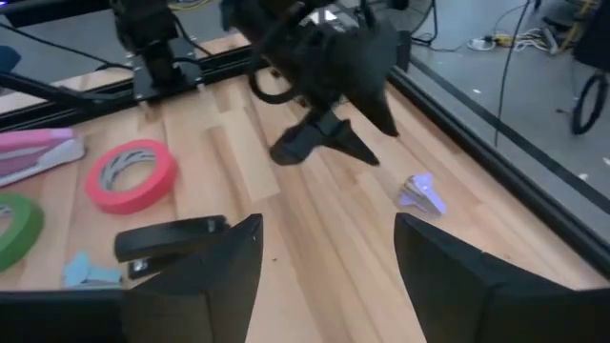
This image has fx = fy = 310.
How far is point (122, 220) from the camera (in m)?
0.401
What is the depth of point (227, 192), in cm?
41.5
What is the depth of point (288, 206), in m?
0.392
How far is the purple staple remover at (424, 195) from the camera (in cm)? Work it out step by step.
Actual span ≈ 4.5 cm
Endpoints: (421, 208), (430, 173)
Apparent span = √((430 − 421)² + (208 − 173)²) = 36 px
Depth = focal length × actual span / apparent span = 310 × 4.5 / 36 = 38.8 cm
